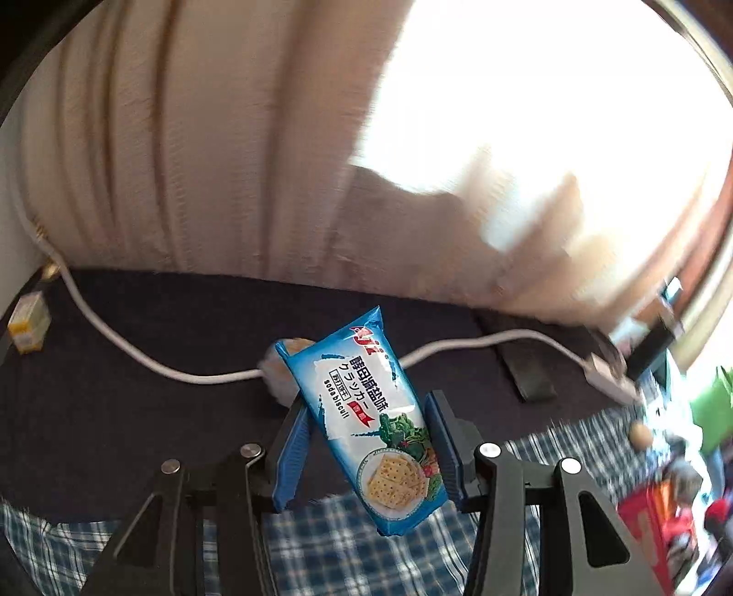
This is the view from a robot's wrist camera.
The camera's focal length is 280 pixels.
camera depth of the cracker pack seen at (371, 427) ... 10.4 cm.
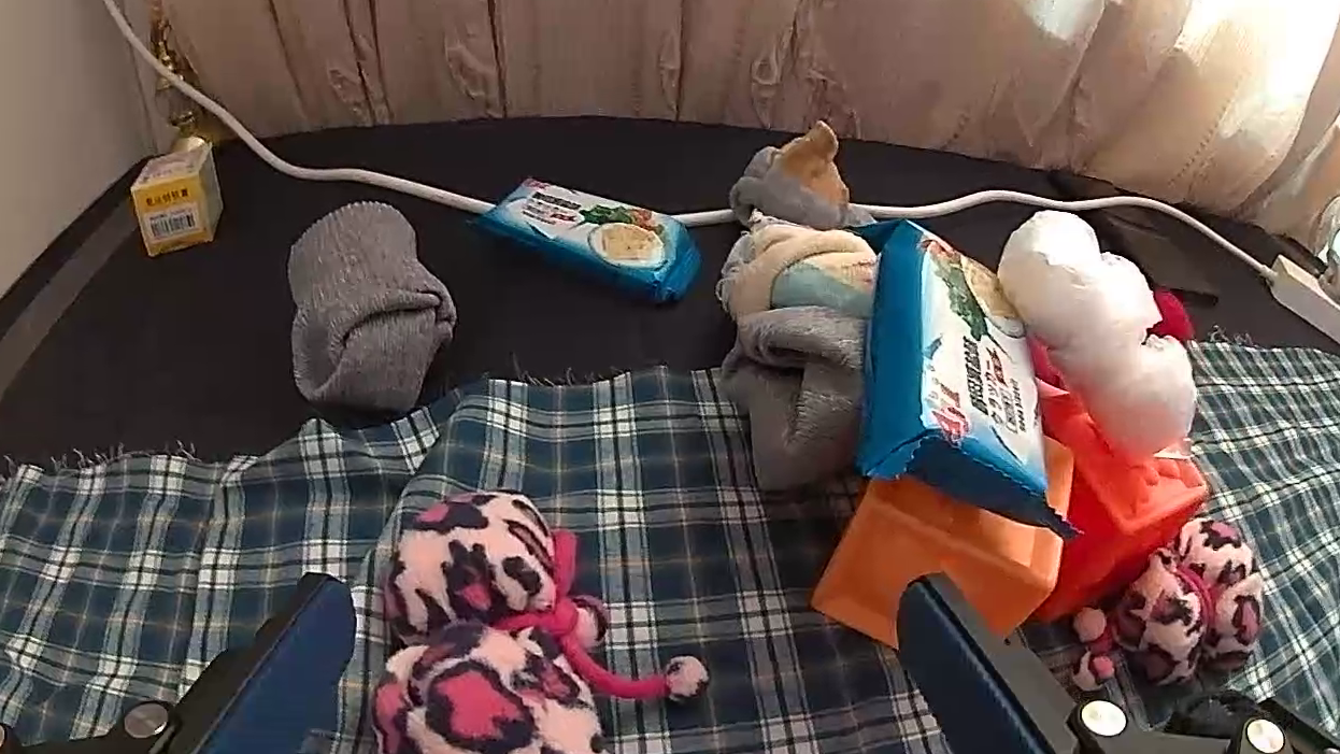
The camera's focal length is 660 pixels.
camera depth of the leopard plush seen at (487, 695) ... 11.9 cm.
